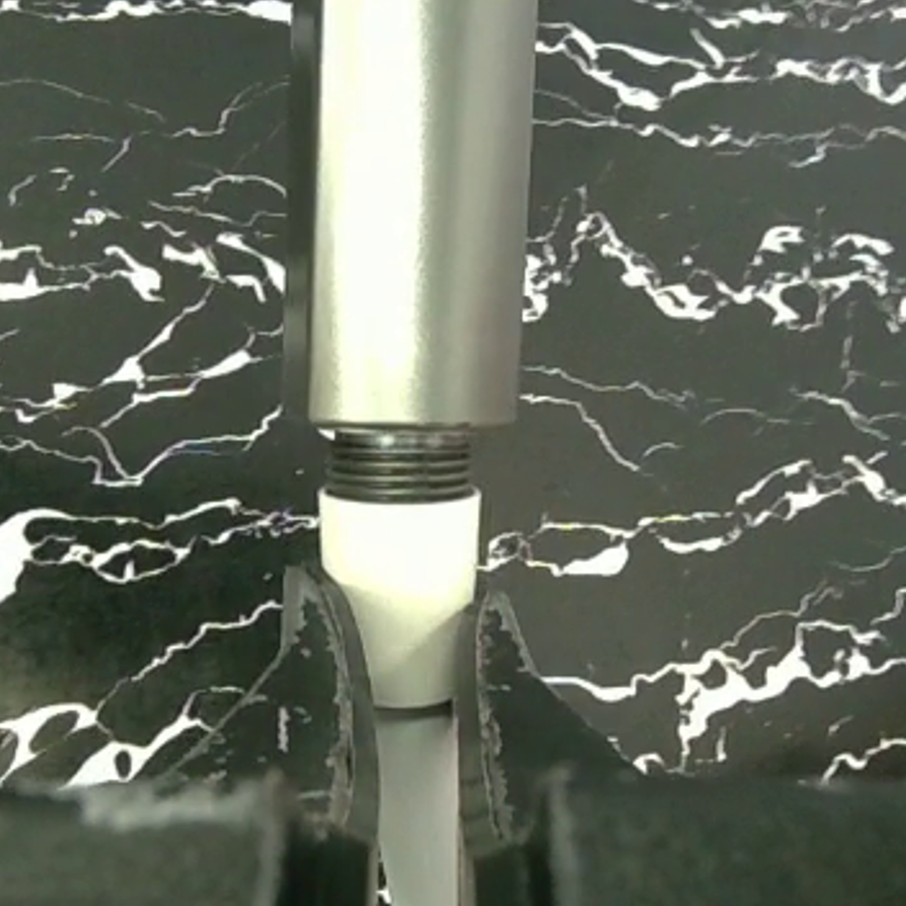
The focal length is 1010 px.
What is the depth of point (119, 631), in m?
0.277
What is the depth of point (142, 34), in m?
0.360
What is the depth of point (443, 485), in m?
0.133
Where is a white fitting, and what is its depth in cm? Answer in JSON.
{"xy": [402, 562], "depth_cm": 13.4}
